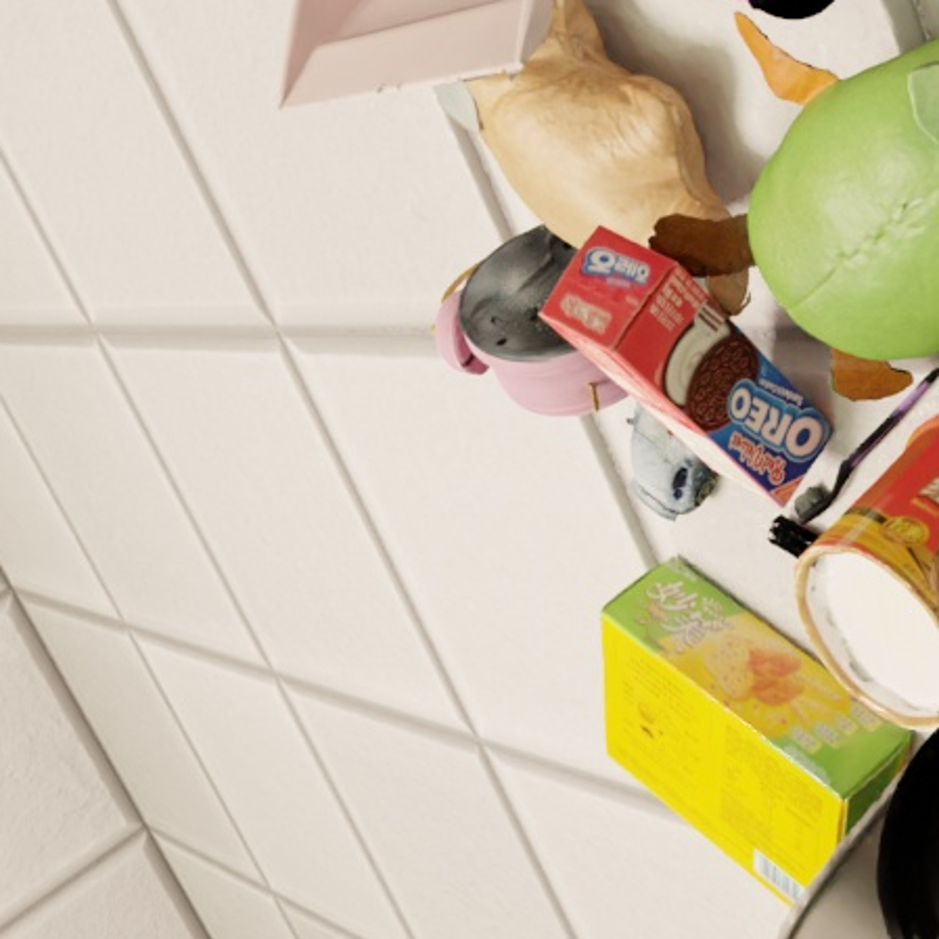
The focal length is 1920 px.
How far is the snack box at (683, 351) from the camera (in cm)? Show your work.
Endpoints: (572, 258), (813, 466)
Real size ≈ 16.3 cm
Size in the image = √((813 − 572)² + (466 − 258)²) = 318 px
Distance = focal length × real size / size in the image = 1920 × 16.3 / 318 = 98.4 cm
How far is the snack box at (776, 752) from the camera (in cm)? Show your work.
Endpoints: (602, 608), (865, 814)
Real size ≈ 21.3 cm
Size in the image = √((865 − 602)² + (814 − 608)²) = 334 px
Distance = focal length × real size / size in the image = 1920 × 21.3 / 334 = 122.4 cm
